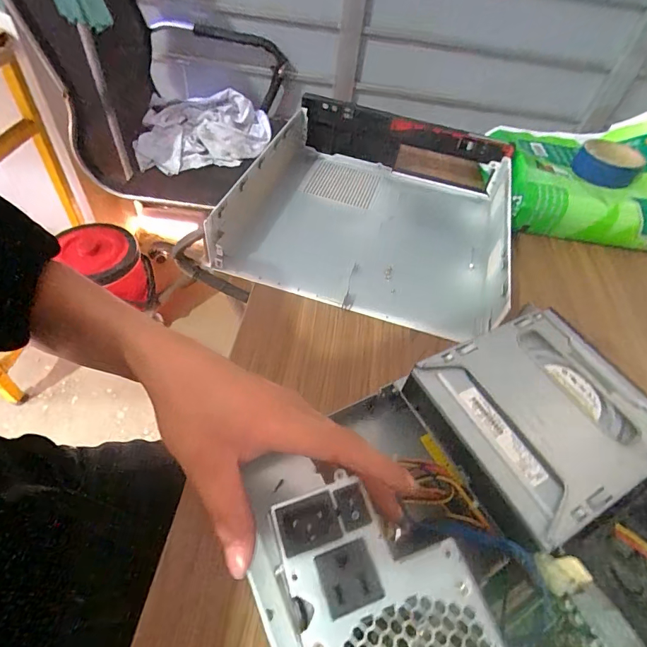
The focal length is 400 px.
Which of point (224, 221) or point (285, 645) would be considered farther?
point (224, 221)

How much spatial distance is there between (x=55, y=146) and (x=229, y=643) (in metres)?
1.22

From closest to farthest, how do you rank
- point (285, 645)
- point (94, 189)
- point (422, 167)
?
point (285, 645) < point (422, 167) < point (94, 189)

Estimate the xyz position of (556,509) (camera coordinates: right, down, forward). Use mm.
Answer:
(151, 120, 257)

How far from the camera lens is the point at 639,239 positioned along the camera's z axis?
0.57 metres

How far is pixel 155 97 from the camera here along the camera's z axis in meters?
1.05

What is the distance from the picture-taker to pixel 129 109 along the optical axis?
93.1 cm

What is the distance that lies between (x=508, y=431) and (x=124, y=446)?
1.409 ft

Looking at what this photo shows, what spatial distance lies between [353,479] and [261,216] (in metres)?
0.39

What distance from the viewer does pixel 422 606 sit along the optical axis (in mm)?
182

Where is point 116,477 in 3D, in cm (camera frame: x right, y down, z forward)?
(-21.4, 15.9, 41.0)

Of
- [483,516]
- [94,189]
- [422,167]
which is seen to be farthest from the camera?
[94,189]

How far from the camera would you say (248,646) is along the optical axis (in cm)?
25.9

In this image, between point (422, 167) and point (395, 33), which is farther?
point (395, 33)

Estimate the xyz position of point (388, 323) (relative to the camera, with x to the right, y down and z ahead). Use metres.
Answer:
(0.073, 0.000, 0.448)

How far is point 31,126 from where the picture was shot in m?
0.94

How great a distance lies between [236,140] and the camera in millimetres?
1002

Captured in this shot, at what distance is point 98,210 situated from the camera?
1.42 meters

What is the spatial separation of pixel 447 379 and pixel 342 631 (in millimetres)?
186

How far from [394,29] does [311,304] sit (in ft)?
3.40

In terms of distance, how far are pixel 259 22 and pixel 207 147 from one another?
0.36m

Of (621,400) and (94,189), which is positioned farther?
(94,189)

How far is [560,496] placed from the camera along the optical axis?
262mm
